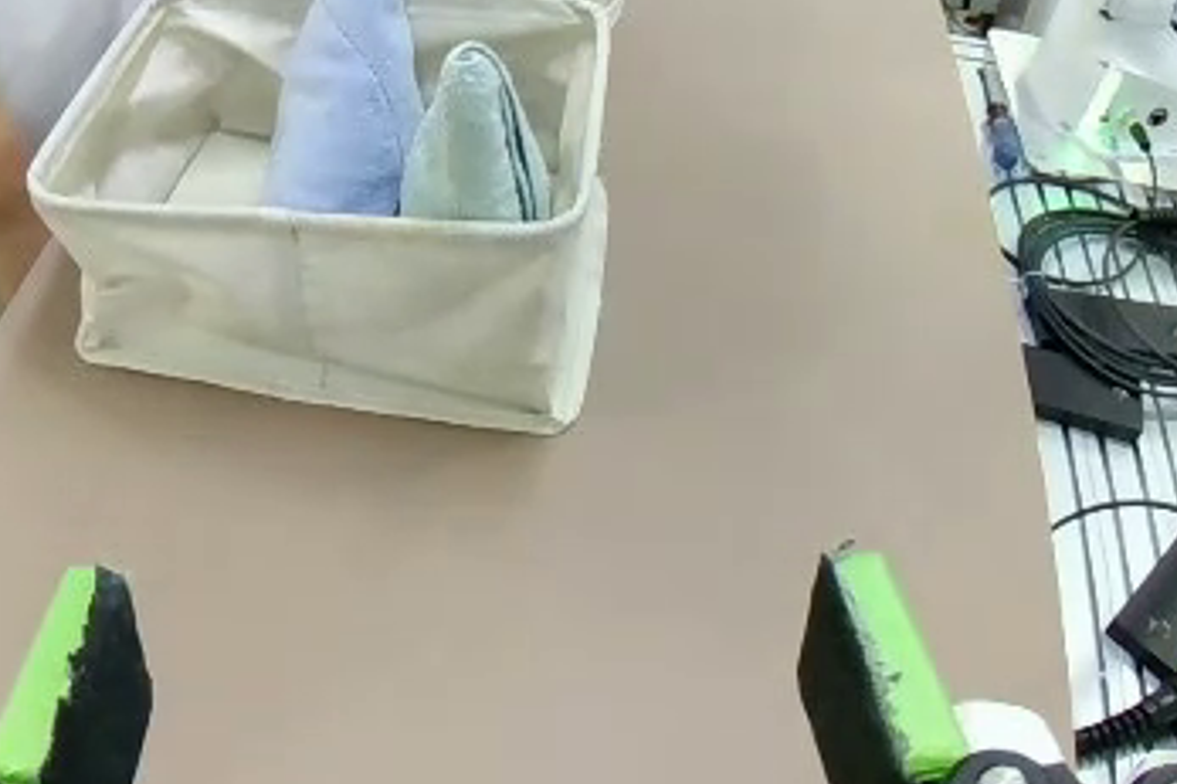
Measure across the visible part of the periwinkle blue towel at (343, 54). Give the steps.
Actual span: about 6.9 cm
Endpoints: (293, 45), (416, 68)
Span in pixels = sqrt((416 - 293)^2 + (68 - 45)^2) = 125 px
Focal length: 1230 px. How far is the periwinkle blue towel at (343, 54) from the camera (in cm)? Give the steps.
Distance from the camera = focal length * actual span / span in pixels = 1230 * 6.9 / 125 = 67.9 cm
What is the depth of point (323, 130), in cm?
62.8
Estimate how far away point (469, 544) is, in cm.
58.3
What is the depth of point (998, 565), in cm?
57.1
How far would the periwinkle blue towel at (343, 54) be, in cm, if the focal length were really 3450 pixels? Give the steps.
Distance from the camera = focal length * actual span / span in pixels = 3450 * 6.9 / 125 = 190.4 cm
